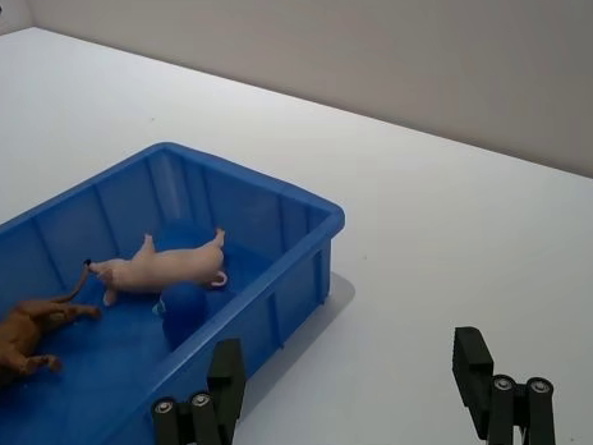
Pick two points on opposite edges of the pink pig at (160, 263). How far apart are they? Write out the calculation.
Physical span ≈ 8.6 cm
Opposite edges: (98, 274), (222, 253)
Span in the image = sqrt((222 - 98)^2 + (274 - 253)^2) = 126 px
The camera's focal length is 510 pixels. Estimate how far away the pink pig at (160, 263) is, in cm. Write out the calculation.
Distance from the camera = focal length * physical span / span in the image = 510 * 8.6 / 126 = 34.8 cm
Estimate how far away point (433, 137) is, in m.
0.537
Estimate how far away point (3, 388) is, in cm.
30.2
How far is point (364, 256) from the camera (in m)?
0.402
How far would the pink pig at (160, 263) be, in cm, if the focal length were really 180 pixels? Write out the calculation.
Distance from the camera = focal length * physical span / span in the image = 180 * 8.6 / 126 = 12.3 cm
